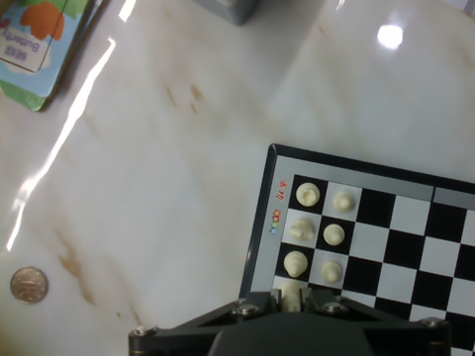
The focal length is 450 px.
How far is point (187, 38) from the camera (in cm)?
30.1
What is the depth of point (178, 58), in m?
0.301
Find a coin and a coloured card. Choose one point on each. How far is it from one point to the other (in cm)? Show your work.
Coin: pixel (28, 285), depth ≈ 30.4 cm
Coloured card: pixel (23, 40), depth ≈ 28.8 cm
Gap across the image ≈ 16.2 cm
Depth gap = 30.4 − 28.8 = 1.6 cm
Straight-line distance = √(gap across the image² + depth gap²) = √(16.2² + 1.6²) = 16.3 cm
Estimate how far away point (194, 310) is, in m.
0.305
